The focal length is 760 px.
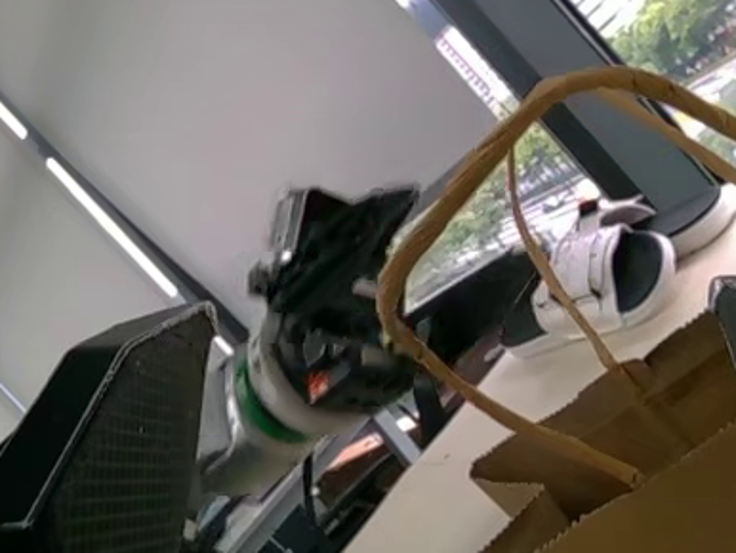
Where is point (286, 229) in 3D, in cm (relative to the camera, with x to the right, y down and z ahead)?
(-3.9, -2.3, 36.8)

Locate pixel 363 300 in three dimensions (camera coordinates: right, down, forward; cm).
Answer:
(-0.2, 1.1, 35.0)

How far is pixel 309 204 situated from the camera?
36.2 cm

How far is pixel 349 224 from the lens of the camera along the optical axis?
0.35m

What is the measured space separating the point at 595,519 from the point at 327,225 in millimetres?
183

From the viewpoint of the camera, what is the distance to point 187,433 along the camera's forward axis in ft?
0.31

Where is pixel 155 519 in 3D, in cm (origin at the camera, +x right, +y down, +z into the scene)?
(-2.3, 2.6, 8.3)

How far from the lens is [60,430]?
70mm

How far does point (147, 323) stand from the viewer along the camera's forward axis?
95 millimetres

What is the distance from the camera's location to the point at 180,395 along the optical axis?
0.308 feet

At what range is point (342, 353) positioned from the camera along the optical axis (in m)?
0.35

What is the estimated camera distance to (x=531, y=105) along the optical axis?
0.22m

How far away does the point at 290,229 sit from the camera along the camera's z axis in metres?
0.37
